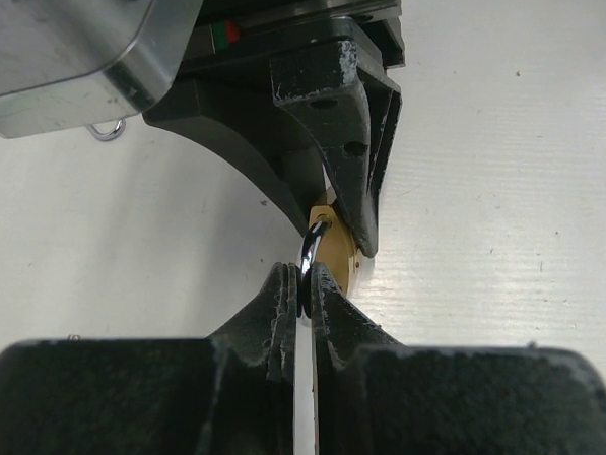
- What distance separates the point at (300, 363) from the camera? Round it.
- Approximately 3 in.
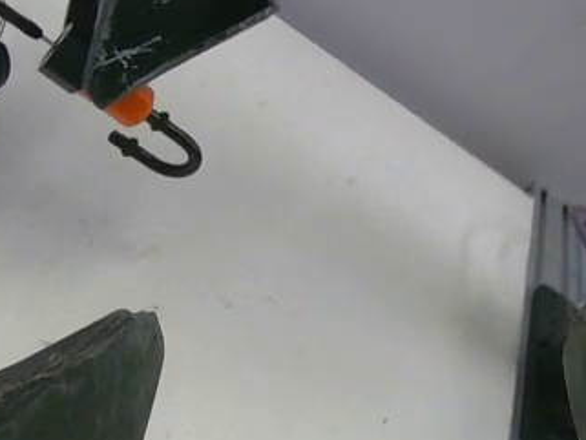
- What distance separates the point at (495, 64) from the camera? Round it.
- Approximately 28 in.
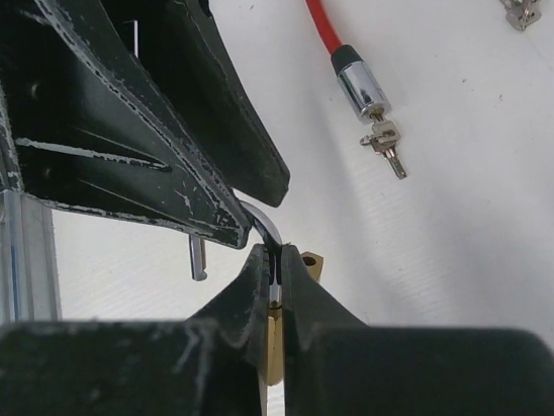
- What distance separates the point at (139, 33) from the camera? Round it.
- Approximately 6 in.
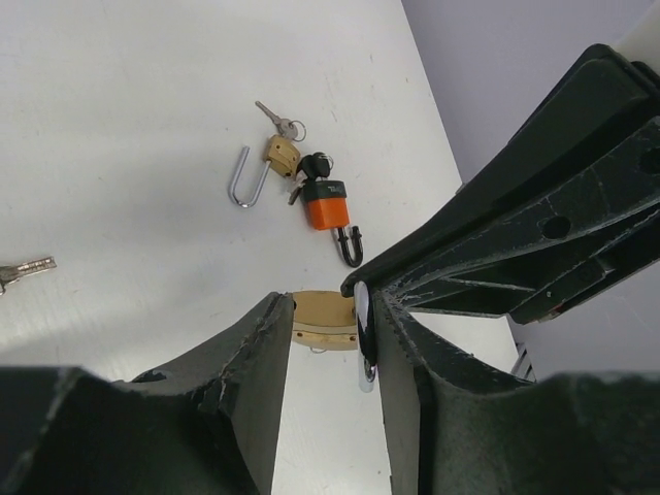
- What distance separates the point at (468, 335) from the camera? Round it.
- Approximately 22 in.
